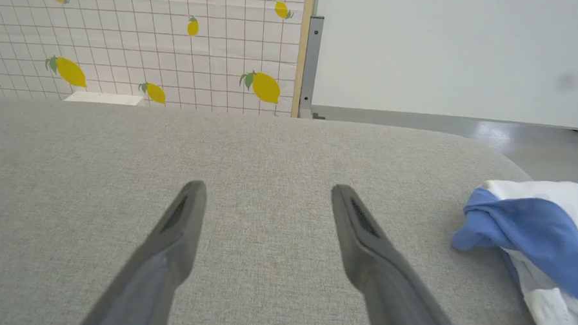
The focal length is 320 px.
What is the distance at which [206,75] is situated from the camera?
0.897 m

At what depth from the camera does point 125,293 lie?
0.061 m

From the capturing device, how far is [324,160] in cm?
35.9

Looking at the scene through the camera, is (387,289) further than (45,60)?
No

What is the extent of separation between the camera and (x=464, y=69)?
1064 millimetres

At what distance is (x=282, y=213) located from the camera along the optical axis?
280mm

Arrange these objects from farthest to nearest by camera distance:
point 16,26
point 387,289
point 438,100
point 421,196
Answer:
point 438,100
point 16,26
point 421,196
point 387,289

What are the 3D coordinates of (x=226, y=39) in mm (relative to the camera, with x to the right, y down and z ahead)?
(-166, -330, 839)

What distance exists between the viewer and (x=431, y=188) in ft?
1.139

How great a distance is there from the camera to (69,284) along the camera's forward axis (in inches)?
7.93

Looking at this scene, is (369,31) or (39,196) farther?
(369,31)

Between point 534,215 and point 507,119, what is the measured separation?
3.630ft

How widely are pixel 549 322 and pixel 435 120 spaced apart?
1081 mm

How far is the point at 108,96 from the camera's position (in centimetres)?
91.4

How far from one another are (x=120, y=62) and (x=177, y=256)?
0.969m

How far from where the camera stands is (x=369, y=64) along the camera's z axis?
41.32 inches

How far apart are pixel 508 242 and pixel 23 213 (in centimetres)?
38.2

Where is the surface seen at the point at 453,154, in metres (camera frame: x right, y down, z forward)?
(0.205, -0.010, 0.421)

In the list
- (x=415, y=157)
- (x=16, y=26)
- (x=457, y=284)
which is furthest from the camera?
(x=16, y=26)

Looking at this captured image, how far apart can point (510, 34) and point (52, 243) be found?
1227 mm

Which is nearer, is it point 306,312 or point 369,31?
point 306,312

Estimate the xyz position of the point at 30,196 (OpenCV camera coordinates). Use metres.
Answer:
(-0.227, 0.030, 0.256)

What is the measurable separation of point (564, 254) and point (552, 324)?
0.158 feet
